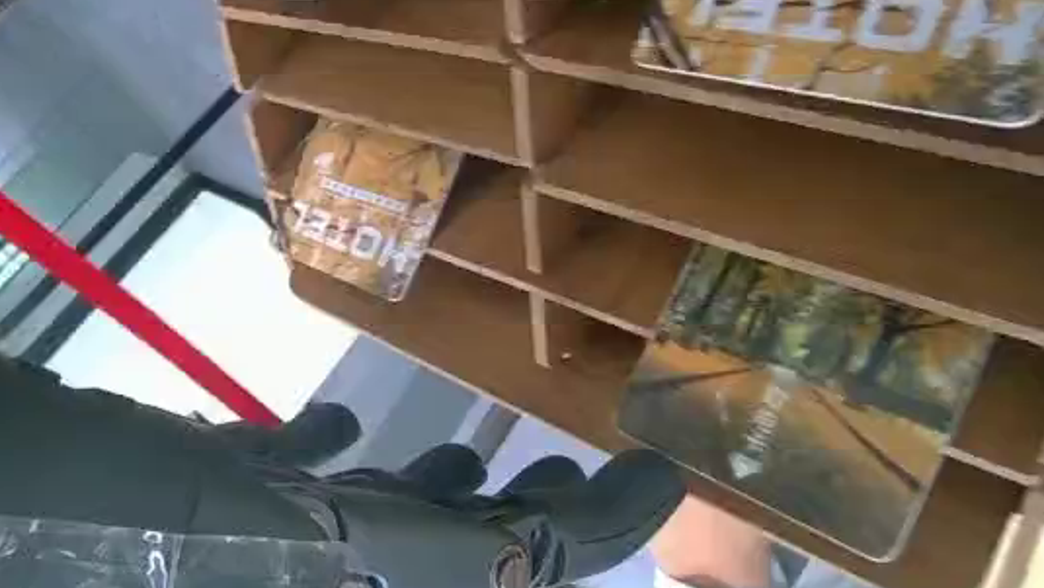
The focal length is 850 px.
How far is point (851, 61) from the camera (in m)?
0.103
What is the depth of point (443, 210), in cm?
20.0
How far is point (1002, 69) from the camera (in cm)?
9.4
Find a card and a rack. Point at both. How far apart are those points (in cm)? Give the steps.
Card: at (803, 383), depth: about 14.5 cm
Rack: at (998, 227), depth: about 12.6 cm
Offset in the image plane: about 3.4 cm
Depth offset = 14.5 - 12.6 = 1.9 cm
Total distance = sqrt(offset in the image plane^2 + depth offset^2) = sqrt(3.4^2 + 1.9^2) = 3.9 cm
